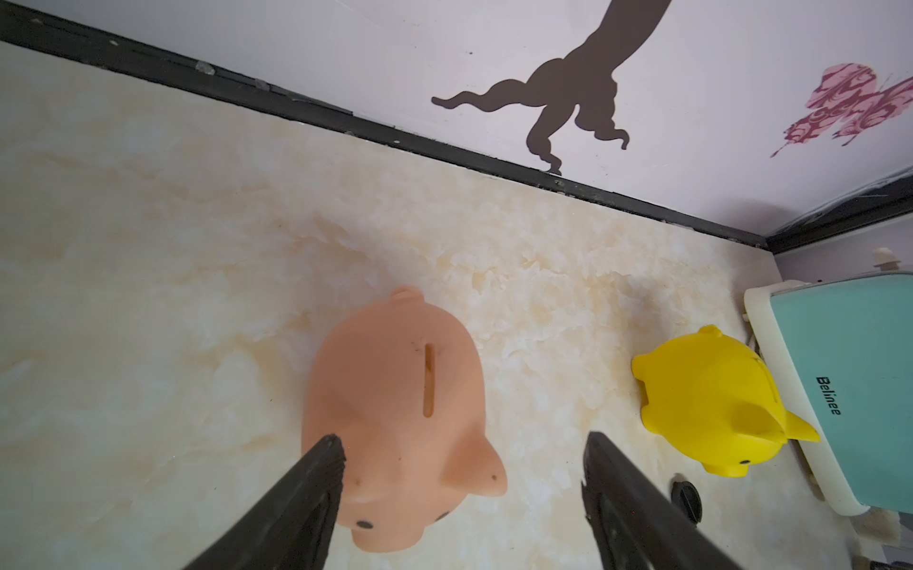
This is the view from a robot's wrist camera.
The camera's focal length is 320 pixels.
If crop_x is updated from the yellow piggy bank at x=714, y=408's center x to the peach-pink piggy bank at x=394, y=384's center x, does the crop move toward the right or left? left
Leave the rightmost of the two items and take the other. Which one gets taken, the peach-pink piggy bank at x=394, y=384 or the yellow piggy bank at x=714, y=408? the peach-pink piggy bank
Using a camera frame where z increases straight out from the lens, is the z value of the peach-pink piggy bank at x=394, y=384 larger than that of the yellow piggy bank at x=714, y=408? no
